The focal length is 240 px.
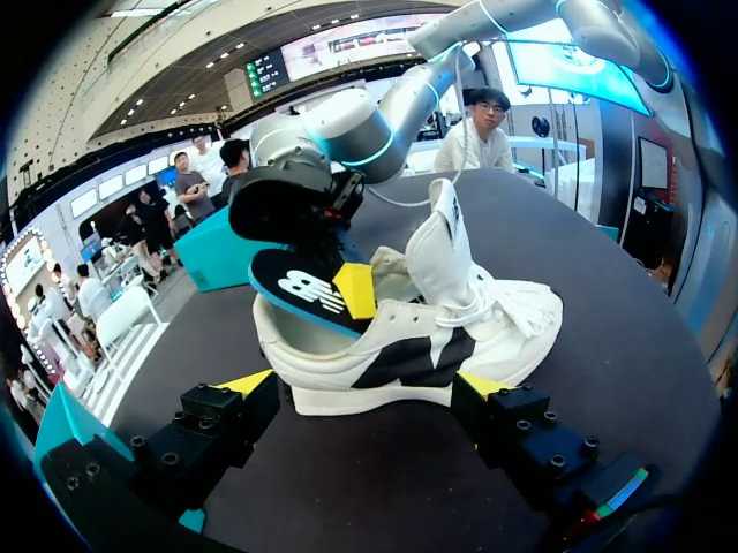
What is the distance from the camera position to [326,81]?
17.777 ft

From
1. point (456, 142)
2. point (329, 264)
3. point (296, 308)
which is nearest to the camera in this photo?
point (296, 308)

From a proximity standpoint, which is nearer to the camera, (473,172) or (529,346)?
(529,346)

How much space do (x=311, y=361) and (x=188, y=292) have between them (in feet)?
10.892

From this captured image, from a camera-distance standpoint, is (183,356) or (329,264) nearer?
(329,264)

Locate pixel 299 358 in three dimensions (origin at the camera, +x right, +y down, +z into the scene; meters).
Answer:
(-0.047, 0.054, 0.162)

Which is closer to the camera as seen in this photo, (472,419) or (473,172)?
(472,419)

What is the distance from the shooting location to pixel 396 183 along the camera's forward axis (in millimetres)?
854

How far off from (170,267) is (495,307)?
213.69 inches

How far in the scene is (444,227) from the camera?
13.7cm

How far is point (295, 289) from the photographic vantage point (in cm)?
15.5

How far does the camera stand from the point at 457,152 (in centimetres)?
104.2

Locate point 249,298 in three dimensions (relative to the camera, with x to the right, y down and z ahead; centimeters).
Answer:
(-21.9, 3.1, 41.9)

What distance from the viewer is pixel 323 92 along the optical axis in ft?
18.550

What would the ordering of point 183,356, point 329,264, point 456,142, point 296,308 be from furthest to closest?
1. point 456,142
2. point 183,356
3. point 329,264
4. point 296,308

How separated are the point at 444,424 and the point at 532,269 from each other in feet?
0.865

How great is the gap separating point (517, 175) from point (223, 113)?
29.144ft

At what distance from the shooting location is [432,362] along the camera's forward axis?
16.4 cm

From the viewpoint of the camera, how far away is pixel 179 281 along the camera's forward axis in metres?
3.006

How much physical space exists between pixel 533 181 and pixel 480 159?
2857 mm

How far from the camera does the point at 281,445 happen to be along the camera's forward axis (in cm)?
18.5

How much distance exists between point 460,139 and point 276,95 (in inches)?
298.75

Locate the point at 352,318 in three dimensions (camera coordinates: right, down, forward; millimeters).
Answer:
(-10, 24, 162)
